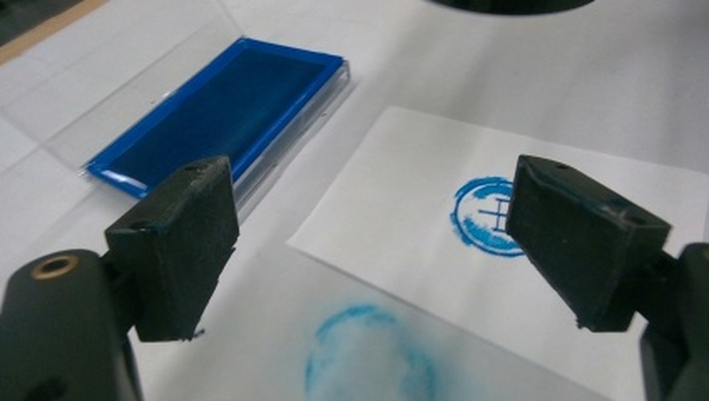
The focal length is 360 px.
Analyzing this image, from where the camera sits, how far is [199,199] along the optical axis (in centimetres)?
8.0

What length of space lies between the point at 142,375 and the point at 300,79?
167 millimetres

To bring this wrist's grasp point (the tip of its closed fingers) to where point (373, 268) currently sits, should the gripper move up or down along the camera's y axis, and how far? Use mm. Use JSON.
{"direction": "down", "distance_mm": 33}

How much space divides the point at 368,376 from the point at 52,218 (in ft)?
0.617

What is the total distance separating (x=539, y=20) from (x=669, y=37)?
0.244 ft

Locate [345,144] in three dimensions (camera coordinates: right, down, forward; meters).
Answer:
(-0.005, -0.031, 0.199)

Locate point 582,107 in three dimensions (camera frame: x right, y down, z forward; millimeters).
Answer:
(122, -50, 193)

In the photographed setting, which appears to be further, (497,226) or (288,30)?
(288,30)

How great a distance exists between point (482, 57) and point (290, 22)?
156 mm

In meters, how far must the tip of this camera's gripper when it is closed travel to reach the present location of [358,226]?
0.061

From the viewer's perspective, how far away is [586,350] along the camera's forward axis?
0.406 feet

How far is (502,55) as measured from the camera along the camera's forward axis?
22.9 cm

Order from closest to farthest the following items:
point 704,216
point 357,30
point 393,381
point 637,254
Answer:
point 637,254 < point 393,381 < point 704,216 < point 357,30

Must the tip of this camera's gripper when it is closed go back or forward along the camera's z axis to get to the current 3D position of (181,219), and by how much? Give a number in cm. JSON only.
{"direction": "back", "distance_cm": 3.5}

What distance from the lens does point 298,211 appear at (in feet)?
0.576

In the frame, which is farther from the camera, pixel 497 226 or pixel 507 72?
pixel 507 72

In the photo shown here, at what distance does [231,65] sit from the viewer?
23.5 centimetres

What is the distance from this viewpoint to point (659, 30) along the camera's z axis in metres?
0.224

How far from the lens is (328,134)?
20.6cm

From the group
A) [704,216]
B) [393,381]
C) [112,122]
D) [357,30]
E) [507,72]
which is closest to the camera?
[393,381]

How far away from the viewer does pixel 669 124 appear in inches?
7.01

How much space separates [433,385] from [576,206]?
0.262ft

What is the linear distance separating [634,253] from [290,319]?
115 millimetres

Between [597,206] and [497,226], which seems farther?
[497,226]

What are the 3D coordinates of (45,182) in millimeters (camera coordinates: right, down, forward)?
(-182, -11, 212)

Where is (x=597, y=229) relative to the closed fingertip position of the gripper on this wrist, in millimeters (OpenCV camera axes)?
(44, 10, -35)

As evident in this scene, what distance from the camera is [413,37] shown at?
0.837 feet
